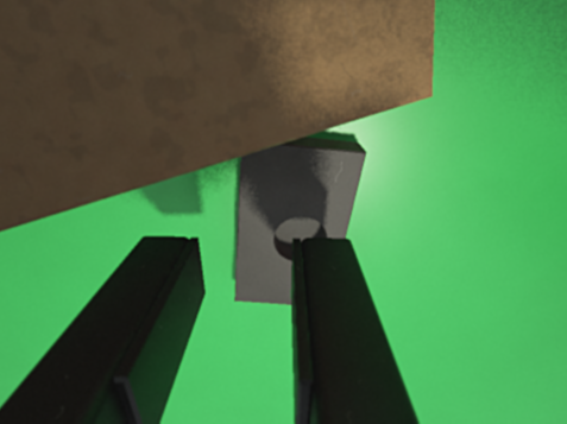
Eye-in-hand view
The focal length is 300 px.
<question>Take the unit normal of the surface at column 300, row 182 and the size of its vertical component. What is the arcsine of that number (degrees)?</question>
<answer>90</answer>
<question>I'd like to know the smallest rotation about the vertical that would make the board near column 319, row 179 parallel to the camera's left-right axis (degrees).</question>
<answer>84</answer>
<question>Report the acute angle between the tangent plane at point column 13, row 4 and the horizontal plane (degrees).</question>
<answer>20</answer>
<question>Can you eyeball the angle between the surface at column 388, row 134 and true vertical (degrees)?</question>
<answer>90</answer>
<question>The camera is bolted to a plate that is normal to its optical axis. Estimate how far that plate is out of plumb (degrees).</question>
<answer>61</answer>
